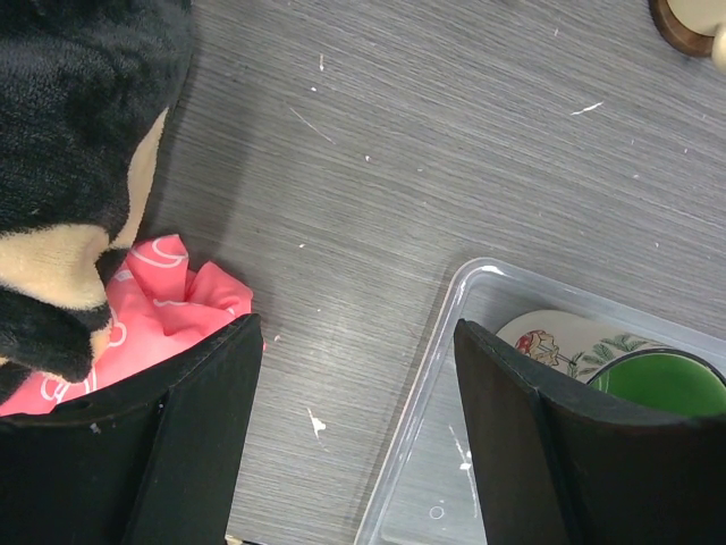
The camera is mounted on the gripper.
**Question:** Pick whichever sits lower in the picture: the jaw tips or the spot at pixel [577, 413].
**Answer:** The spot at pixel [577, 413].

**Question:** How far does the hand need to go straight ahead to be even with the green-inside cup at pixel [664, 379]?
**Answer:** About 1 cm.

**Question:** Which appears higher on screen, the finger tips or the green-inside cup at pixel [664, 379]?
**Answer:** The finger tips.

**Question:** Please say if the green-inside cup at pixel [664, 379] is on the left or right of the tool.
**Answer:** Right.

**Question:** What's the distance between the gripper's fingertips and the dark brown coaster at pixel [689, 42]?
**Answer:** About 33 cm.

